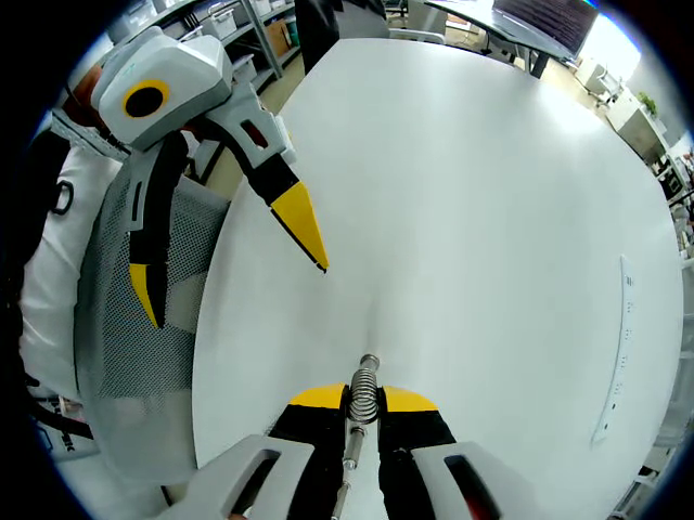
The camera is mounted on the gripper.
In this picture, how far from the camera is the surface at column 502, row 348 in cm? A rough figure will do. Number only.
18

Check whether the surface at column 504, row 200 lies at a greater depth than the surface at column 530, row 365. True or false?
True

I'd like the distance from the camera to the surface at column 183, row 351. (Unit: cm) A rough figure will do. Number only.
23

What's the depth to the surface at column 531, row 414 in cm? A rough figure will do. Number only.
16

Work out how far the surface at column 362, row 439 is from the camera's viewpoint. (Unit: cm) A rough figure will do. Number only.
17

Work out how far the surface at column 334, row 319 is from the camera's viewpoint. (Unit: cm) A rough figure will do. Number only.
21

